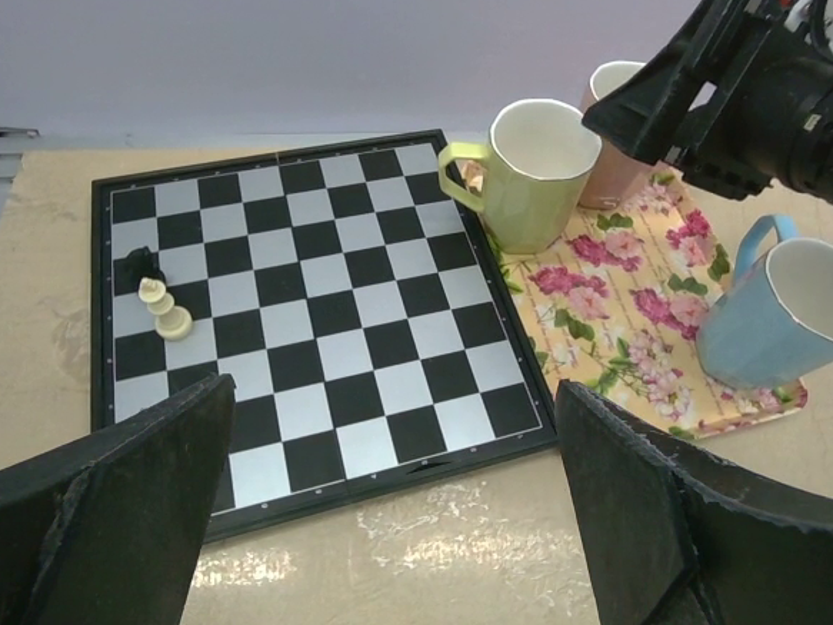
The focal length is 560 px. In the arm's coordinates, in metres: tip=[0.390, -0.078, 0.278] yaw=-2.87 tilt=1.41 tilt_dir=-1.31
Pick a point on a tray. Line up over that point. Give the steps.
Tray: at (613, 302)
Going straight down, the gripper lands at: (386, 547)
Offset right in the image ~ 0.187 m
Offset up in the image ~ 0.192 m
Image right, in the arm's axes = (cos(yaw), sin(yaw)) = (cos(-2.87), sin(-2.87)) = (-0.963, -0.268)
Image up, in the arm's axes = (-sin(yaw), cos(yaw)) = (0.268, -0.963)
Move = offset right * image right + offset up * image up = 0.187 * (-0.963, -0.268) + 0.192 * (0.268, -0.963) = (-0.129, -0.235) m
New position = tip + move = (0.390, -0.078) + (-0.129, -0.235) = (0.261, -0.313) m
Distance to move = sqrt((-0.129)**2 + (-0.235)**2) = 0.268 m
Lined up already (within 0.02 m)? 0.268 >= 0.02, so no
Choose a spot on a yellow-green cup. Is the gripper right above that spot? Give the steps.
Yellow-green cup: at (537, 159)
Going straight down, the gripper lands at: (386, 547)
Offset right in the image ~ 0.112 m
Offset up in the image ~ 0.274 m
Image right, in the arm's axes = (cos(yaw), sin(yaw)) = (cos(-2.87), sin(-2.87)) = (-0.963, -0.268)
Image up, in the arm's axes = (-sin(yaw), cos(yaw)) = (0.268, -0.963)
Move = offset right * image right + offset up * image up = 0.112 * (-0.963, -0.268) + 0.274 * (0.268, -0.963) = (-0.034, -0.294) m
New position = tip + move = (0.390, -0.078) + (-0.034, -0.294) = (0.356, -0.372) m
Distance to move = sqrt((-0.034)**2 + (-0.294)**2) = 0.296 m
Lined up (within 0.02 m)? 0.296 >= 0.02, so no
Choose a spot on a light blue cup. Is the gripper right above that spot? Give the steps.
Light blue cup: at (747, 353)
Going straight down, the gripper lands at: (386, 547)
Offset right in the image ~ 0.253 m
Offset up in the image ~ 0.118 m
Image right, in the arm's axes = (cos(yaw), sin(yaw)) = (cos(-2.87), sin(-2.87)) = (-0.963, -0.268)
Image up, in the arm's axes = (-sin(yaw), cos(yaw)) = (0.268, -0.963)
Move = offset right * image right + offset up * image up = 0.253 * (-0.963, -0.268) + 0.118 * (0.268, -0.963) = (-0.212, -0.181) m
New position = tip + move = (0.390, -0.078) + (-0.212, -0.181) = (0.178, -0.259) m
Distance to move = sqrt((-0.212)**2 + (-0.181)**2) = 0.279 m
Lined up (within 0.02 m)? 0.279 >= 0.02, so no
